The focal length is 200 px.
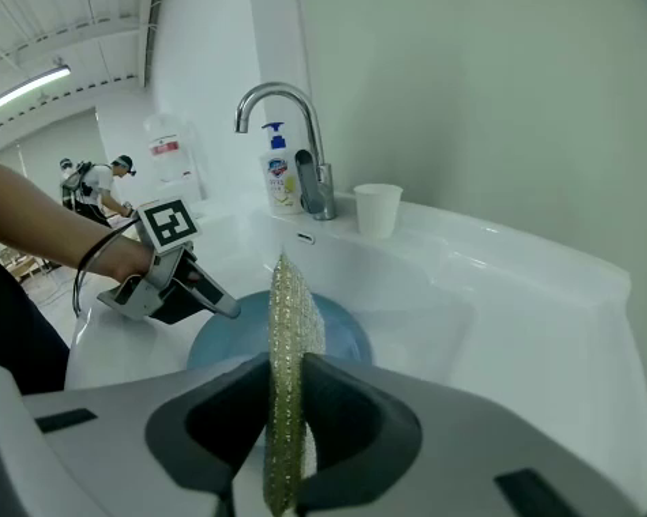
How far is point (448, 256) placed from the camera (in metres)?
0.29

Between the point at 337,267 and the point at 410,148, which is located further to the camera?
the point at 410,148

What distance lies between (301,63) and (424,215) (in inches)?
23.49

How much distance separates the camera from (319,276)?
0.40 m

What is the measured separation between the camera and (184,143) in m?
1.07

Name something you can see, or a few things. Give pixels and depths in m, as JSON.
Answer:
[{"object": "flat yellow-green scrubber", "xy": [285, 339], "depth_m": 0.100}]

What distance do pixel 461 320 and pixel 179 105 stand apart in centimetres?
190.5

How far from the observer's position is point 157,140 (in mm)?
960

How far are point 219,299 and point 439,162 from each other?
49.8cm

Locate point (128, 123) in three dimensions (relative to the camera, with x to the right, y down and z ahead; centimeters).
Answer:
(-313.5, -227.0, 208.6)

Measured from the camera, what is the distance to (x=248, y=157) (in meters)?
0.65

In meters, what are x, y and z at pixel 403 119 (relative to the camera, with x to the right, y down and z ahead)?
(0.193, -0.315, 0.410)

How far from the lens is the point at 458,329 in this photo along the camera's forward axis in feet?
0.76

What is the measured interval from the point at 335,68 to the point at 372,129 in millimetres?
214

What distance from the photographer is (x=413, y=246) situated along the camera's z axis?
30.0 centimetres

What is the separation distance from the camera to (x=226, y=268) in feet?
1.70

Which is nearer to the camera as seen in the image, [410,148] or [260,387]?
[260,387]

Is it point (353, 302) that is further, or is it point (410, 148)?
point (410, 148)
